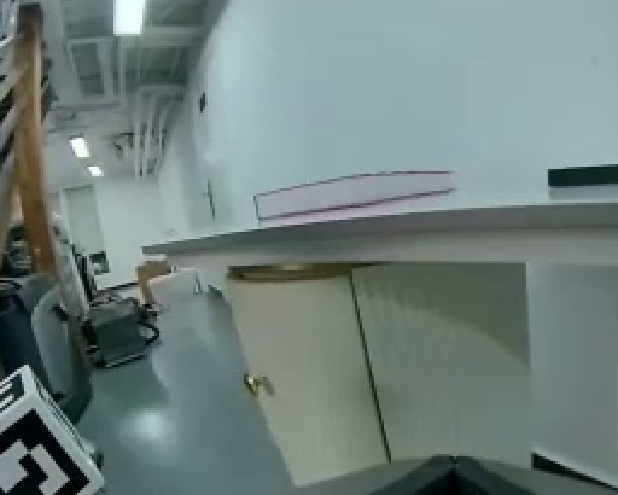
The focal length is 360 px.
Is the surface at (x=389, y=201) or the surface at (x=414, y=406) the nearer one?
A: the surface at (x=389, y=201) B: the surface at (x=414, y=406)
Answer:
B
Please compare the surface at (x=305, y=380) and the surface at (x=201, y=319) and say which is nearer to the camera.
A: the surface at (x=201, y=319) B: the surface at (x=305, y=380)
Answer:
B
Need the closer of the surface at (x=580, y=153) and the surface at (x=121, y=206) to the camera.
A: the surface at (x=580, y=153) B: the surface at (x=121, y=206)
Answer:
A
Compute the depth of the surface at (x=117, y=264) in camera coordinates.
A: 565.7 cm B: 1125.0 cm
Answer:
A
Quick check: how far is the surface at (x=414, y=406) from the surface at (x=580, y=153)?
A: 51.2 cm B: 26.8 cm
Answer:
A
